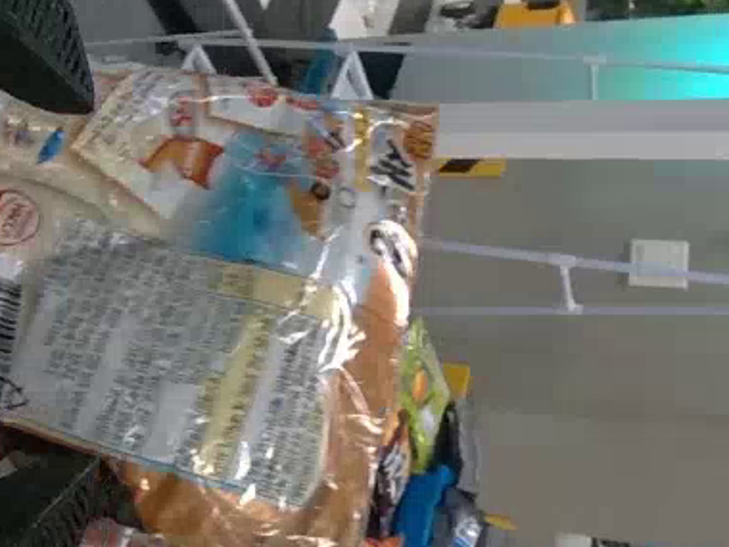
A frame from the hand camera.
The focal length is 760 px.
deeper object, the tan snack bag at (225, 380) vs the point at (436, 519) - the point at (436, 519)
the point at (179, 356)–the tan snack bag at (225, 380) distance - 13 millimetres
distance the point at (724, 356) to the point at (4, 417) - 1462 millimetres
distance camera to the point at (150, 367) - 193 millimetres
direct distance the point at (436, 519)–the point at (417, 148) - 1210 millimetres
